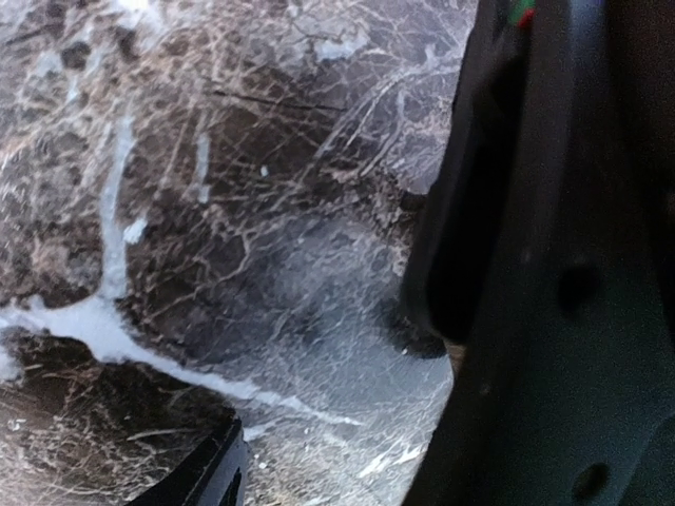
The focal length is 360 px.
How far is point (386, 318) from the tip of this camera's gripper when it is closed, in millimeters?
44

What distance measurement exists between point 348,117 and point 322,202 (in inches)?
0.87

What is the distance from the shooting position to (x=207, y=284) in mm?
79

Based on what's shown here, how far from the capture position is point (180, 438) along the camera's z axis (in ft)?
0.291

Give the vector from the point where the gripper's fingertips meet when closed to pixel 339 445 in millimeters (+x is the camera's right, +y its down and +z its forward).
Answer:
(4, 27, 41)

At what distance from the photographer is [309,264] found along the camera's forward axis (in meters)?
0.093

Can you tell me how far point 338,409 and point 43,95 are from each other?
0.128 meters

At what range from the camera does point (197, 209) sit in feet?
0.235

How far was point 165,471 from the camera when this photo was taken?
0.090 metres

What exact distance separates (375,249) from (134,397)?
0.078m

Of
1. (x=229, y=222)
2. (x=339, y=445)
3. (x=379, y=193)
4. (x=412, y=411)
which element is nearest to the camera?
(x=229, y=222)

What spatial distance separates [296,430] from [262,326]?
0.162 ft

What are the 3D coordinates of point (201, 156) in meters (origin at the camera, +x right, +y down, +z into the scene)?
(-0.025, -0.019, 0.068)

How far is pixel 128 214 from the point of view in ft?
0.208

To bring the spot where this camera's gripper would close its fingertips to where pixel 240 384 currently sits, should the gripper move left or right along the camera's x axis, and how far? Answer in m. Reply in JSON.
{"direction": "left", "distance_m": 0.025}

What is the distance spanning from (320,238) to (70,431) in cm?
8.4

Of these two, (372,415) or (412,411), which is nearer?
(372,415)

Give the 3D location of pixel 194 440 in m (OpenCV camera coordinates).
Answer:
(-0.039, 0.055, 0.092)

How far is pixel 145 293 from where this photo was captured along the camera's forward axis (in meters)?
0.071

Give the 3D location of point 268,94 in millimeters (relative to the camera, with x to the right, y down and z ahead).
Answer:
(-13, -34, 71)

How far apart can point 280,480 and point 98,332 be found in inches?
3.79

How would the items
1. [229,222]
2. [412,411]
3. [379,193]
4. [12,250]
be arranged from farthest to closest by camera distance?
[412,411] → [379,193] → [229,222] → [12,250]

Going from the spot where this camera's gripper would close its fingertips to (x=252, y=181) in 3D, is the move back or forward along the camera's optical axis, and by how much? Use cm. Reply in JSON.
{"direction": "back", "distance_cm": 1.7}

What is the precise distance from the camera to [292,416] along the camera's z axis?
0.367 ft

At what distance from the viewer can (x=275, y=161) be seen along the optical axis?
7.8 cm

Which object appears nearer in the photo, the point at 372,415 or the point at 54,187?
the point at 54,187
